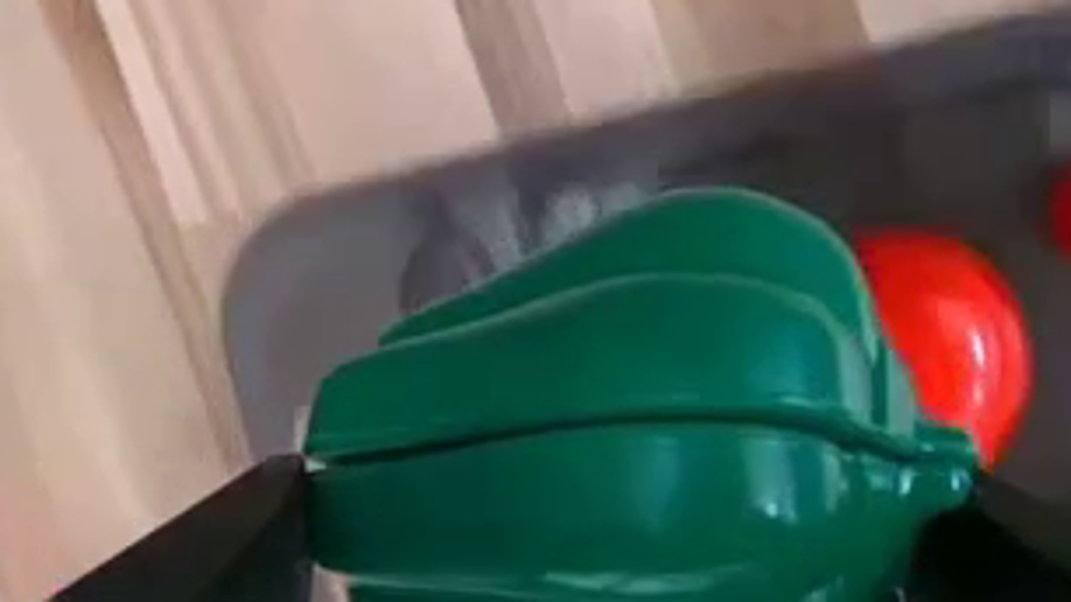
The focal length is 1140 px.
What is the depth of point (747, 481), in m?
0.085
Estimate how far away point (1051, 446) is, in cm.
26.0
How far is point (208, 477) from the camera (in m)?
0.301
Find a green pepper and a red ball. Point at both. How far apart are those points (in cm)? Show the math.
Green pepper: pixel (635, 467), depth ≈ 8.6 cm
Red ball: pixel (953, 320), depth ≈ 21.9 cm
Offset across the image ≈ 7.6 cm
Depth offset = 21.9 - 8.6 = 13.3 cm
Total distance = √(offset across the image² + depth offset²) = √(7.6² + 13.3²) = 15.3 cm
